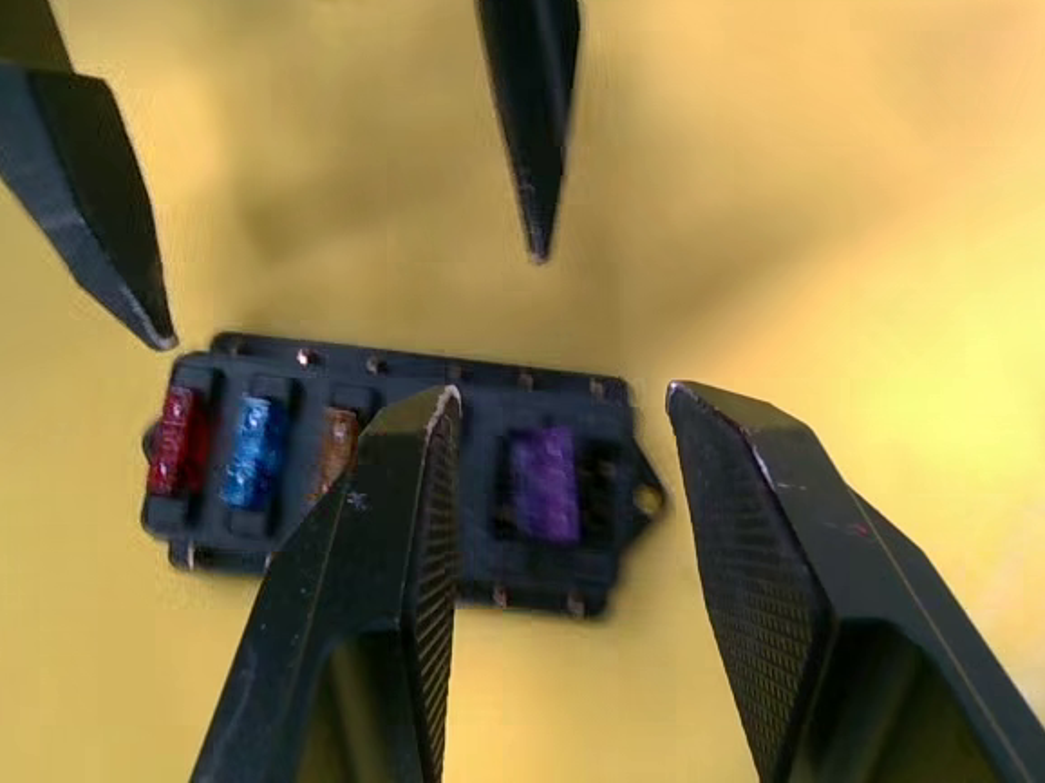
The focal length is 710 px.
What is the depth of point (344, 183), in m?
0.170
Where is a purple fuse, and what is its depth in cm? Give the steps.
Pixel: (545, 485)
Opposite edges: (540, 432), (549, 541)
Size in pixels = √((549 − 540)² + (541 − 432)²) = 109 px
Actual size ≈ 2.0 cm
Distance = focal length × actual size ÷ size in pixels = 710 × 2.0 ÷ 109 = 13.0 cm
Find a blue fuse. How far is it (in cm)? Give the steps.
Pixel: (259, 440)
Opposite edges: (245, 509), (270, 400)
Size in pixels = √((270 − 245)² + (509 − 400)²) = 112 px
Actual size ≈ 2.1 cm
Distance = focal length × actual size ÷ size in pixels = 710 × 2.1 ÷ 112 = 13.3 cm
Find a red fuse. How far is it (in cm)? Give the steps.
Pixel: (183, 431)
Opposite edges: (172, 496), (190, 389)
Size in pixels = √((190 − 172)² + (496 − 389)²) = 109 px
Actual size ≈ 2.1 cm
Distance = focal length × actual size ÷ size in pixels = 710 × 2.1 ÷ 109 = 13.7 cm
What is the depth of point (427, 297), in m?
0.165
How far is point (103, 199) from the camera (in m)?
0.123
